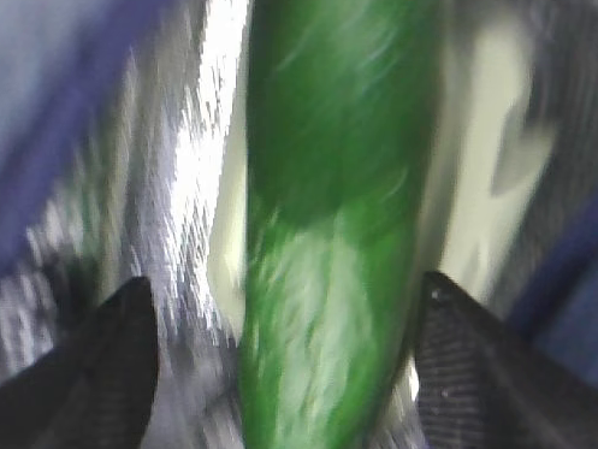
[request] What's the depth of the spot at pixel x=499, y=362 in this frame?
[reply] 3.4 inches
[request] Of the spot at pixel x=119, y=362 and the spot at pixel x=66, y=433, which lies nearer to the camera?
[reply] The spot at pixel x=66, y=433
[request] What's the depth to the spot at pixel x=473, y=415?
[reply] 3.7 inches
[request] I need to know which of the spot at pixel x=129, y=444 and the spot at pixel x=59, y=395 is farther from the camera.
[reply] The spot at pixel x=129, y=444
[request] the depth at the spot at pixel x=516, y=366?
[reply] 3.4 inches
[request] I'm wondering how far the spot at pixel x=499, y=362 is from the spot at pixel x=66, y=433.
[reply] 2.3 inches
